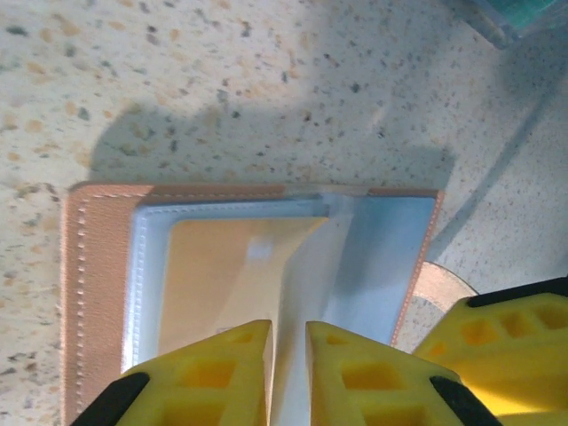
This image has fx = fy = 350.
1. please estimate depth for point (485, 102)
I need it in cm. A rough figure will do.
18 cm.
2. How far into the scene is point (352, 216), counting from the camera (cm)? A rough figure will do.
Estimated at 14 cm.
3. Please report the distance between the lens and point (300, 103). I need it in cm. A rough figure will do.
It's 11 cm away.
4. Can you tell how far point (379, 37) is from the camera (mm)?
About 117 mm.
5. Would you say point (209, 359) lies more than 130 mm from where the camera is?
no
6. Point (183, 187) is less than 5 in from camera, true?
yes
